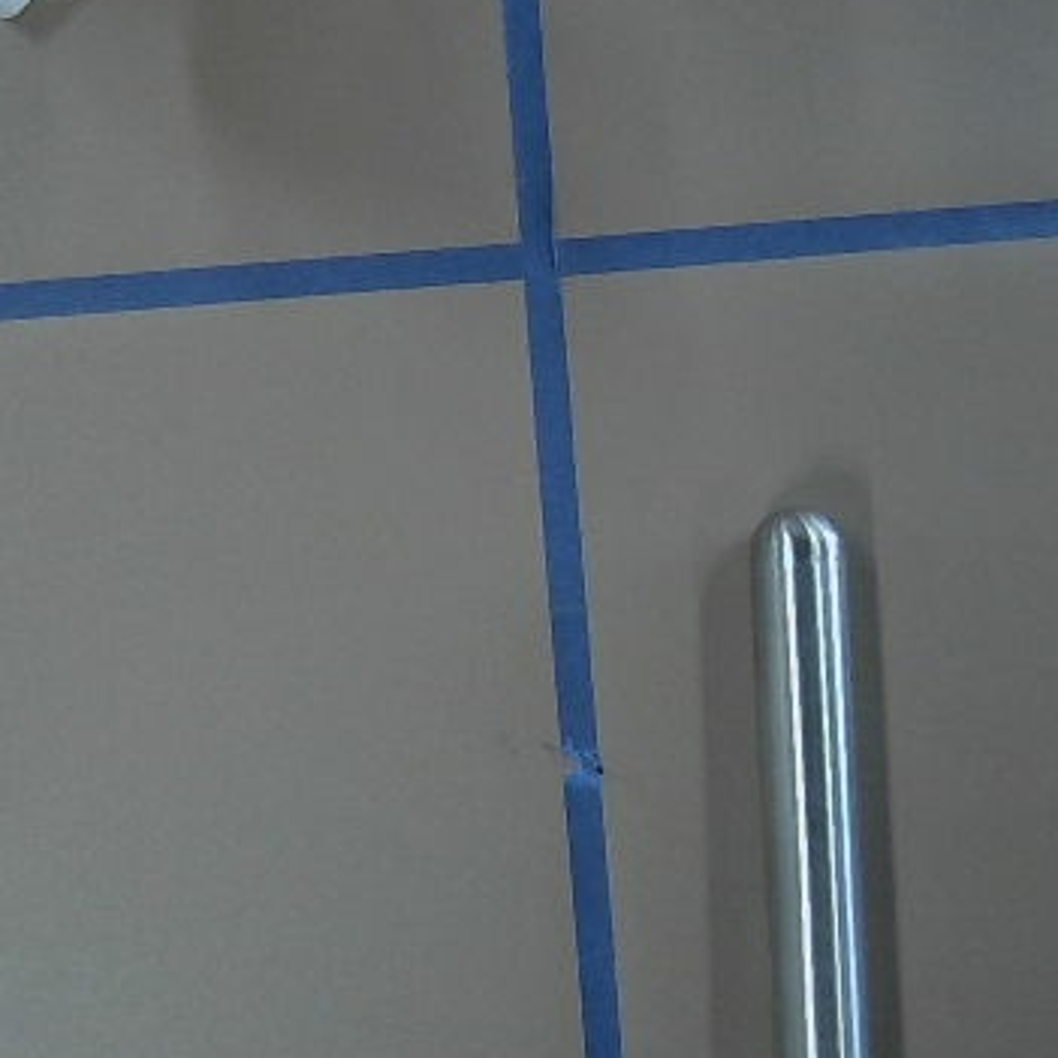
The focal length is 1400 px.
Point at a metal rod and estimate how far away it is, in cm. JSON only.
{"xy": [815, 857], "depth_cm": 36.1}
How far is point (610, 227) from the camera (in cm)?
37.1
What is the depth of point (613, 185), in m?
0.371
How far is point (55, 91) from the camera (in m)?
0.370
